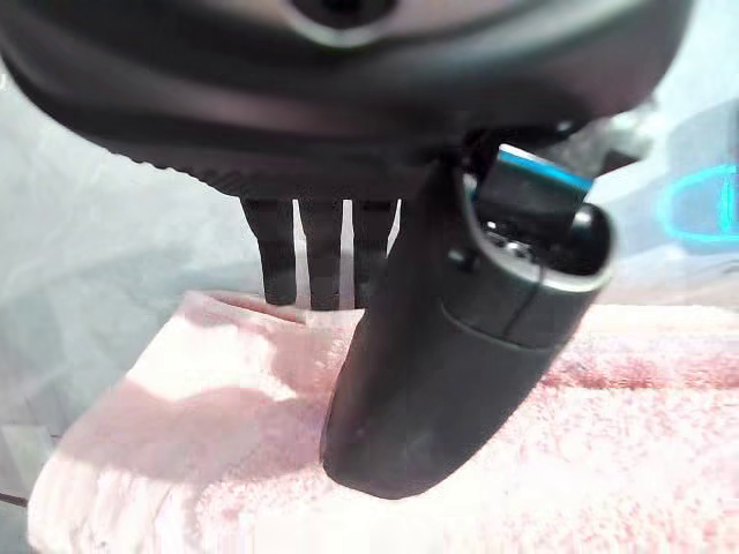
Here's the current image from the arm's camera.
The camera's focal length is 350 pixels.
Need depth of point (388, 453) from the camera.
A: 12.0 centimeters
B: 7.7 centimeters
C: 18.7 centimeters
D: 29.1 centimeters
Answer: B: 7.7 centimeters
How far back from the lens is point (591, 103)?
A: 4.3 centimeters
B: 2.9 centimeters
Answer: A: 4.3 centimeters
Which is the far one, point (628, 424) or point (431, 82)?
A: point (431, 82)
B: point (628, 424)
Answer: B: point (628, 424)
